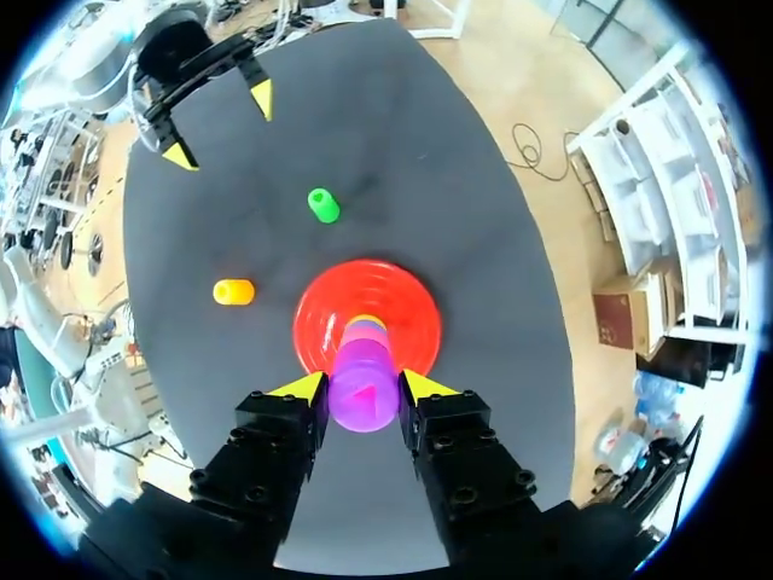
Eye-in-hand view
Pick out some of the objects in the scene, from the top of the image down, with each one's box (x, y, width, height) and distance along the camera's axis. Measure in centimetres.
1. black cable: [506, 122, 73, 60], 103.0 cm
2. green plastic cup: [308, 188, 33, 36], 25.9 cm
3. red plate: [293, 260, 149, 115], 27.5 cm
4. yellow plastic cup: [213, 279, 43, 27], 26.0 cm

